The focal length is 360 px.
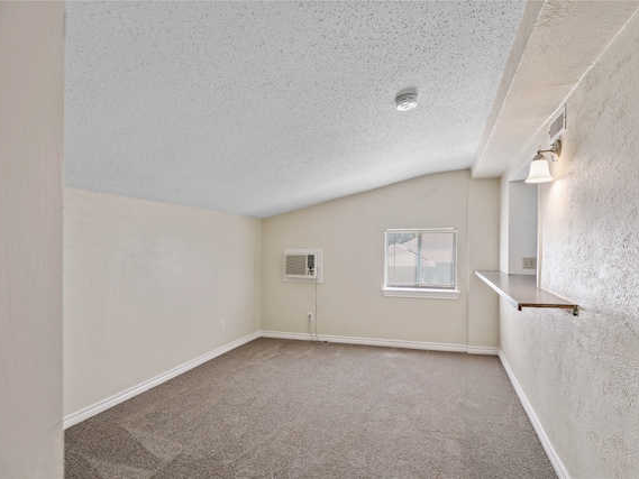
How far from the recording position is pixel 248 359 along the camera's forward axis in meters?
4.05

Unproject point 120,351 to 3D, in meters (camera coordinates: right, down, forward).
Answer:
(-1.62, 0.92, 2.99)

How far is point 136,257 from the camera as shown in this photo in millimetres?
3125

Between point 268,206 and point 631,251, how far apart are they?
3.61m

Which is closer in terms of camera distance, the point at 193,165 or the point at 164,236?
the point at 193,165

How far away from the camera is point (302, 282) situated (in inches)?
194

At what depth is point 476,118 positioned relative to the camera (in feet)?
8.56

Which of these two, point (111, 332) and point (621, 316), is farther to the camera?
point (111, 332)

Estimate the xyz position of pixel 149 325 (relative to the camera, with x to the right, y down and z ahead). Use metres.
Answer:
(-1.51, 0.77, 3.27)

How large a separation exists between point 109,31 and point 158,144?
93 centimetres

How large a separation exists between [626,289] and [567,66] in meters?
1.05

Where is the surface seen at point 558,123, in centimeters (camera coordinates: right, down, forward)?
(144, -69, 208)

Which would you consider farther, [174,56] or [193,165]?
[193,165]

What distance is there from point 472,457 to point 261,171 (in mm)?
2506

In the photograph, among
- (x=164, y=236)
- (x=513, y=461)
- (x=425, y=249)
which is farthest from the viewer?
(x=425, y=249)

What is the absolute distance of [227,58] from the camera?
148cm

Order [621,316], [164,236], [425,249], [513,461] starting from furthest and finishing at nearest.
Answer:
[425,249], [164,236], [513,461], [621,316]

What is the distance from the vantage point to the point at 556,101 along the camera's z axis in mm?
1998

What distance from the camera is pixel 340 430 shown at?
2496 mm

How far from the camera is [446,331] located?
4352mm

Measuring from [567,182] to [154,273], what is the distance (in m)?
3.25

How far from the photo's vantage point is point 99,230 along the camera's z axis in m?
2.80

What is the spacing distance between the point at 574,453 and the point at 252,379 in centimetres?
257
